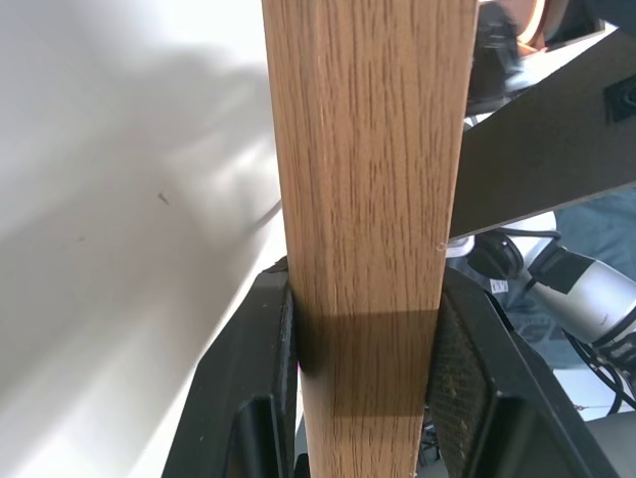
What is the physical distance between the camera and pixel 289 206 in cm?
7.2

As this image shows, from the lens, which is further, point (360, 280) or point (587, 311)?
point (587, 311)

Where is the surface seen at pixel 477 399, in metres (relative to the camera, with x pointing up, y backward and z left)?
(-0.025, -0.061, -0.024)

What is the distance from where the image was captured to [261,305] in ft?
0.25

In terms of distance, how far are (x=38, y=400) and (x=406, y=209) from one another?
13.9 cm

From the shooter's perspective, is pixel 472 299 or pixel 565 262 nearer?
pixel 472 299

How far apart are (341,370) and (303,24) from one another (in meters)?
0.06

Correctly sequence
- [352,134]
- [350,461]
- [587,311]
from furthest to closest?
[587,311]
[350,461]
[352,134]

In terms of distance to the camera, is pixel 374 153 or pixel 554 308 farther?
pixel 554 308

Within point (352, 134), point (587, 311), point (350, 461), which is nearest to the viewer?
point (352, 134)

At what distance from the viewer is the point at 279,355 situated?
0.06 m

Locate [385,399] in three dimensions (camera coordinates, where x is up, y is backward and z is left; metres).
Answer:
(-0.033, -0.082, -0.014)

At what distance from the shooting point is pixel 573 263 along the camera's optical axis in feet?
1.16

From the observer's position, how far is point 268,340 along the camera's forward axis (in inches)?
2.58

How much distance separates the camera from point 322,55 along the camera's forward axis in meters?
0.06

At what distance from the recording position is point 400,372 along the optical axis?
0.256 ft

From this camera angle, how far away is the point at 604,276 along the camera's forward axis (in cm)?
34.1

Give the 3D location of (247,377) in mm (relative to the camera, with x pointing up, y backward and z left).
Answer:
(-21, -61, 11)

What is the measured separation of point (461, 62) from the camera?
0.198ft

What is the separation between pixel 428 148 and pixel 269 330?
39mm

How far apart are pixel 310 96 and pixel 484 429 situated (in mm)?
57

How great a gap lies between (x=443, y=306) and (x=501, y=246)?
310 millimetres

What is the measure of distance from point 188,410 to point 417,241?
0.04 m
